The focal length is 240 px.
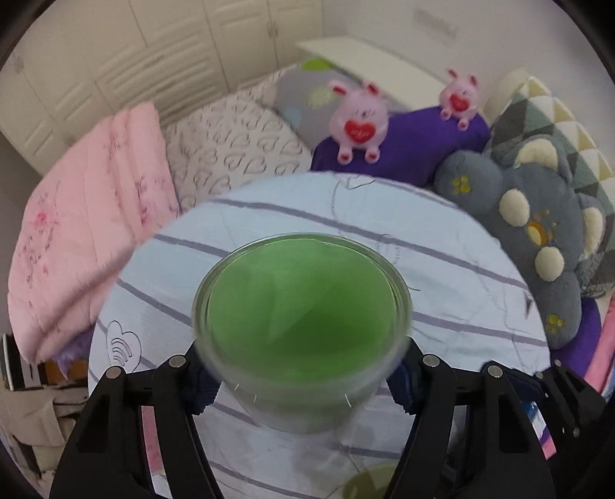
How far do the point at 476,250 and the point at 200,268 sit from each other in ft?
0.900

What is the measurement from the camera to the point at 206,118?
3.206 ft

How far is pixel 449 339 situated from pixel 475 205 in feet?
1.664

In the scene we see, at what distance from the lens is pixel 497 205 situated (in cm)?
45.1

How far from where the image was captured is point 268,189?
9.35 inches

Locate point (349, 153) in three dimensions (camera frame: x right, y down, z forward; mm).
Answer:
(89, -188, 416)

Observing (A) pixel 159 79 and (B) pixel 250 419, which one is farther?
(A) pixel 159 79

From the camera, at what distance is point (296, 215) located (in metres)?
0.222

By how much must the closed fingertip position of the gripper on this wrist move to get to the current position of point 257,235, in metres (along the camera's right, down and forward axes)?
(-0.041, -0.050, 0.086)

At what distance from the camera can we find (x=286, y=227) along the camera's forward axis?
0.218m

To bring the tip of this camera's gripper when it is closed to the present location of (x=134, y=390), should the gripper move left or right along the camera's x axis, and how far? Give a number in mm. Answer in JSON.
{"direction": "left", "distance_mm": 63}

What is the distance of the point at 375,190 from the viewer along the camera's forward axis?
0.228 metres

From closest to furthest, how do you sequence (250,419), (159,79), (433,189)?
1. (250,419)
2. (433,189)
3. (159,79)

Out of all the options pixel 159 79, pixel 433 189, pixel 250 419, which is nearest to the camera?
pixel 250 419

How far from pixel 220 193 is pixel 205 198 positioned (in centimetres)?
5.8

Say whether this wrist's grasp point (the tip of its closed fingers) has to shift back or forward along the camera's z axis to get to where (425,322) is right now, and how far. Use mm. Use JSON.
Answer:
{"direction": "forward", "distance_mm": 45}

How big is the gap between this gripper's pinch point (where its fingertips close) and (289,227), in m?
0.106

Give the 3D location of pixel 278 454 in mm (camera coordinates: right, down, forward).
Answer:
(-20, 167, 142)

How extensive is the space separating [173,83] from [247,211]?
1547mm

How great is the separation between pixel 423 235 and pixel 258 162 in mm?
740

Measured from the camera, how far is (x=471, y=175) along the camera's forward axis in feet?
1.529

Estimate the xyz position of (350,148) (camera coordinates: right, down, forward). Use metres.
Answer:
(0.092, -0.201, 0.420)

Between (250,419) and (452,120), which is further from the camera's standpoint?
(452,120)

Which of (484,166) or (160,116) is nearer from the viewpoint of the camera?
(484,166)

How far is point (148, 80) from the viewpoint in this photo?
0.942 metres

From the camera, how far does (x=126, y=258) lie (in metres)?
0.479

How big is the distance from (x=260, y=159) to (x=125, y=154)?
524 mm
